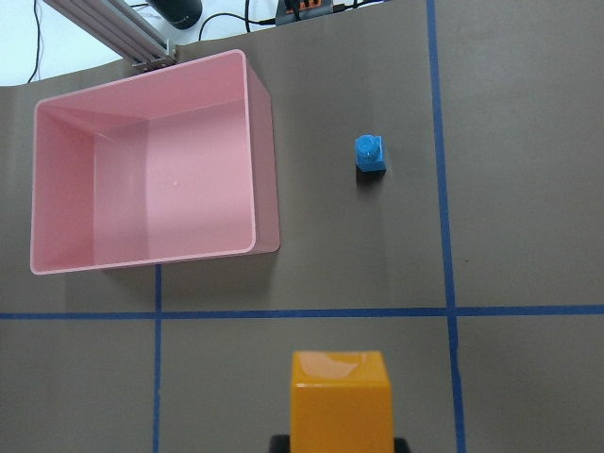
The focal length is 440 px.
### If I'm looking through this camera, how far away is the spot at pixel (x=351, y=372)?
15.3 cm

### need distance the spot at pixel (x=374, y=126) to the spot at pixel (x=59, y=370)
58.5 cm

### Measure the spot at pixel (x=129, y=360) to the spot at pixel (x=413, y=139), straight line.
49.6 cm

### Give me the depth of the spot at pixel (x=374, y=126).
55.7 cm

